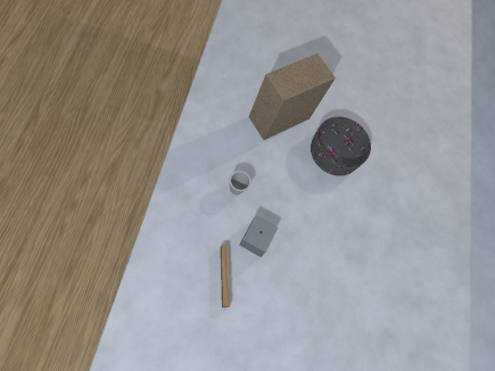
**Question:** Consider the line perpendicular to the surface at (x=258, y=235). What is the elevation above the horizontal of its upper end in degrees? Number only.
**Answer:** 88

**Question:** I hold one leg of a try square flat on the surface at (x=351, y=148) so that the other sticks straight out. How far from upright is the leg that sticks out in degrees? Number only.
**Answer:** 1

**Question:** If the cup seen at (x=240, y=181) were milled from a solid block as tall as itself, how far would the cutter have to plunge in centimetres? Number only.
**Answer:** 4.4

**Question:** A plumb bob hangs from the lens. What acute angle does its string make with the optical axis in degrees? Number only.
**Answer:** 24

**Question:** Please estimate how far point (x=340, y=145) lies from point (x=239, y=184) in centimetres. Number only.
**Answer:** 27.6

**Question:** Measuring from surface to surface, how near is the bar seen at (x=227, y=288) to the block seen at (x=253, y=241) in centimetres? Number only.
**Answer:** 2.6

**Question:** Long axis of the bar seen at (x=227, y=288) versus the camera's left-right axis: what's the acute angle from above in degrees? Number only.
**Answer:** 87

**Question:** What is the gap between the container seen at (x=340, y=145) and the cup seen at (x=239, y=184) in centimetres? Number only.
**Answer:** 17.6

